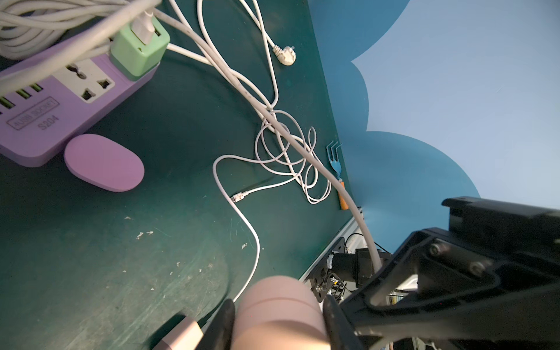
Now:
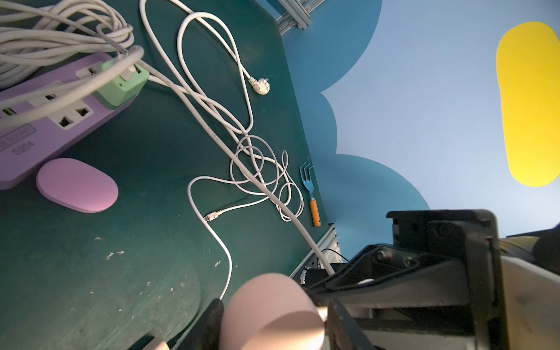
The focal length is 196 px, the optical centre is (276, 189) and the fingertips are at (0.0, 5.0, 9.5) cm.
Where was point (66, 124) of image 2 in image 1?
[89, 97]
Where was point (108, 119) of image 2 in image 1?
[131, 93]
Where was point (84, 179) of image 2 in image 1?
[110, 157]
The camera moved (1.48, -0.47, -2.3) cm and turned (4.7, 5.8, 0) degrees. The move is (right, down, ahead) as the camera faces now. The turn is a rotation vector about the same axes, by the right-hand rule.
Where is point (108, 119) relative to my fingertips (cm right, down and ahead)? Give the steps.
In image 1: (131, 93)
Lens distortion: small, but non-square pixels can throw off triangulation
Depth ~ 22.7 cm
Right of the camera ~ -19.4 cm
Down from the camera ~ -7.7 cm
From the fingertips = (right, down, depth) - fingertips = (-19.4, -7.7, 22.7) - (0.0, 5.0, 9.5) = (-19.4, -12.7, 13.2) cm
If I closed now, would that point be between the fingertips? no
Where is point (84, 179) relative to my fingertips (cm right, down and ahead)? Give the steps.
In image 1: (110, 157)
Lens distortion: small
With the camera's turn undone = (110, 157) rotated by (-4.7, -5.8, 0) degrees = (75, 171)
Parallax in x = 75 - 84 = -9 px, too small to triangulate
Depth ~ 19.1 cm
Right of the camera = (x - centre x) * depth / focal length = (84 - 276) * 19.1 / 196 = -18.7 cm
Down from the camera = (y - centre y) * depth / focal length = (179 - 189) * 19.1 / 196 = -1.0 cm
From the fingertips = (right, down, depth) - fingertips = (-18.7, -1.0, 19.1) - (0.0, 5.0, 9.5) = (-18.7, -6.0, 9.6) cm
If I closed now, would that point be between the fingertips? no
